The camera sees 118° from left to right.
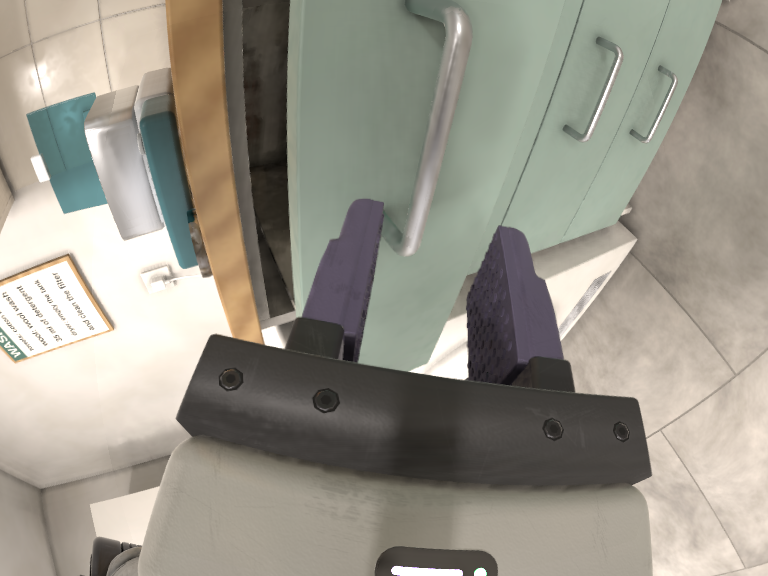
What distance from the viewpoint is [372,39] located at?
130 millimetres

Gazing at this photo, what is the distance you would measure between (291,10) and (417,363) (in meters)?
0.36

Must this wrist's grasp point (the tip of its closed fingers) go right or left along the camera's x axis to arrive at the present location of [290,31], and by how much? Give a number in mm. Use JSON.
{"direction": "left", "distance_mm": 54}

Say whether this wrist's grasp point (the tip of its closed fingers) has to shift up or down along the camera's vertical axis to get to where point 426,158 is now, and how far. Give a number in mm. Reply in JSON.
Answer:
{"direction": "up", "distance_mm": 42}

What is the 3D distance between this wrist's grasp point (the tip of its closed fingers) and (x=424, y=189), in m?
0.04

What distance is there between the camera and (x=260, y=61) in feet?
1.52

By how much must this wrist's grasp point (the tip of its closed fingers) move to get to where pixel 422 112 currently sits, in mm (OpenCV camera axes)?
(3, -75, 40)

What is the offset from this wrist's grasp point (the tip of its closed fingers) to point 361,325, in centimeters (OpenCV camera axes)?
(-2.2, 2.1, -4.2)

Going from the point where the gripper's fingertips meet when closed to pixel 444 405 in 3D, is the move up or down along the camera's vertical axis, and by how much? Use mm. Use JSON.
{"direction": "down", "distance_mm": 33}

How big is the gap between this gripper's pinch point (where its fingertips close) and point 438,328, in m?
0.25

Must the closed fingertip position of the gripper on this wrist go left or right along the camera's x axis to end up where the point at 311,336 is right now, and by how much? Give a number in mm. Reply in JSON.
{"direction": "left", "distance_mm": 31}

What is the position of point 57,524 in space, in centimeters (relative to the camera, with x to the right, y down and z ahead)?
(-185.9, 134.7, 121.5)

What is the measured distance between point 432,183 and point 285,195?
44.2 cm

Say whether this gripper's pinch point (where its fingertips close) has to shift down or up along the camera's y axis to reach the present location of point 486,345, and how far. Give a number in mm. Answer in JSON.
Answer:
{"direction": "down", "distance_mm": 29}

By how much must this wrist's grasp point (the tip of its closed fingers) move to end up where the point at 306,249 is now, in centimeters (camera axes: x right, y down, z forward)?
(-5.9, -1.0, 7.3)

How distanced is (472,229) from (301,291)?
13.2 cm

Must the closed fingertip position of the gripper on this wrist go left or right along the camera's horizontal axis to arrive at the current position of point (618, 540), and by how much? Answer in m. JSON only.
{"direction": "right", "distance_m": 0.026}

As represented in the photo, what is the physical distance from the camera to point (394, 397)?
0.211ft

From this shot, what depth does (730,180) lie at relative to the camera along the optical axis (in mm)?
510

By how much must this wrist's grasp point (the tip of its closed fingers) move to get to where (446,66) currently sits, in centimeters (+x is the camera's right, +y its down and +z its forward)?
(0.6, -6.9, -1.3)
